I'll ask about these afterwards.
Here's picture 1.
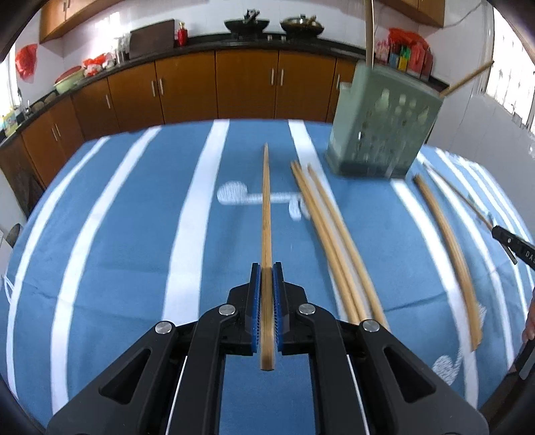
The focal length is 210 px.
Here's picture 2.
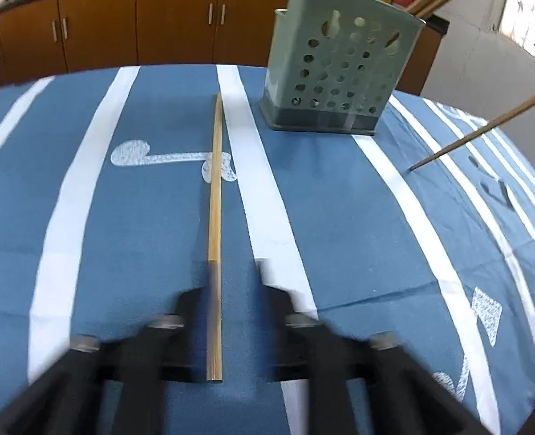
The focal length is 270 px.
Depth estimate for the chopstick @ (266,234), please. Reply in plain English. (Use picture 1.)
Maybe 14.5 centimetres.

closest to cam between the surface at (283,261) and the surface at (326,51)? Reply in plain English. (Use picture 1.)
The surface at (283,261) is in front.

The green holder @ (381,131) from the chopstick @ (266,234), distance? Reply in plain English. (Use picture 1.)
Roughly 18.2 centimetres.

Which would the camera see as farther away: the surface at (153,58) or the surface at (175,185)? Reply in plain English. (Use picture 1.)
The surface at (153,58), it's more distant.

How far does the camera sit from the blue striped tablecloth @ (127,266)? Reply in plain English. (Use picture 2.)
The blue striped tablecloth @ (127,266) sits about 13.7 centimetres away.

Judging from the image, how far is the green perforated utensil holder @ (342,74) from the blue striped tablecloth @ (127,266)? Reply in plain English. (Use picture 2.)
That's roughly 22.8 centimetres.

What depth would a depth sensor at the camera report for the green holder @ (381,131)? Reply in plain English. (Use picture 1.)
Roughly 19.8 centimetres.

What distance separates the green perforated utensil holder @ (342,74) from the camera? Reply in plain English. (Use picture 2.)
Maybe 21.7 centimetres.

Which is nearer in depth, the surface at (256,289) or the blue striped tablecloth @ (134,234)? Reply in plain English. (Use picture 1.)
The surface at (256,289) sits closer.

